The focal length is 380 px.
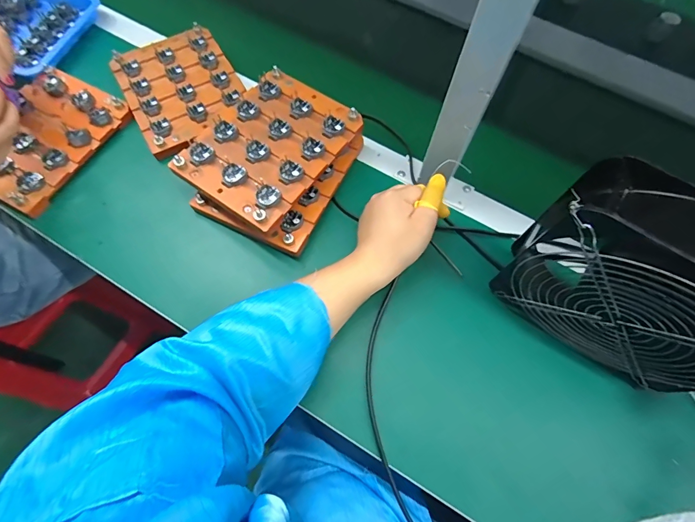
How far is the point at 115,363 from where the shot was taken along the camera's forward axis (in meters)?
0.898

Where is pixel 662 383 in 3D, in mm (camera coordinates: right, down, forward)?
(302, 117, 367)

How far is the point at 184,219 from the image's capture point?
475mm

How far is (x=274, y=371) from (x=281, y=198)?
18.6 cm

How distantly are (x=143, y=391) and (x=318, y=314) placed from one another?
0.517ft

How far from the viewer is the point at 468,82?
1.127ft

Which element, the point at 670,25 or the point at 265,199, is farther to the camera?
the point at 670,25

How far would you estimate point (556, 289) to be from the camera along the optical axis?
1.159ft

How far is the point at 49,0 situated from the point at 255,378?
2.182ft

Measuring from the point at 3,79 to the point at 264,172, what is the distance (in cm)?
30.6

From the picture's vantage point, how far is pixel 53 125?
19.58 inches

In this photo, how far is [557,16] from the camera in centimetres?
67.8

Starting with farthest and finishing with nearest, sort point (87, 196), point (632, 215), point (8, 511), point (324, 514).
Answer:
point (87, 196)
point (324, 514)
point (632, 215)
point (8, 511)

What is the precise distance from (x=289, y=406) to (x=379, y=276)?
158mm

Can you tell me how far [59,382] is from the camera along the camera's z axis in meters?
0.793

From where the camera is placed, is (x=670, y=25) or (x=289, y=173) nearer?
(x=289, y=173)

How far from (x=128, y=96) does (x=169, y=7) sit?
0.236 m

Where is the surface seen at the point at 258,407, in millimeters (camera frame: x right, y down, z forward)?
(-82, 136, 355)

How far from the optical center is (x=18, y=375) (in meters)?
0.730

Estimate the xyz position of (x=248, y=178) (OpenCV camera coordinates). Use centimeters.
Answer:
(-11.2, -9.3, 43.4)

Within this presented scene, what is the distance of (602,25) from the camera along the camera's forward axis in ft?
2.169

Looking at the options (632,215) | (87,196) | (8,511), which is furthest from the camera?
(87,196)
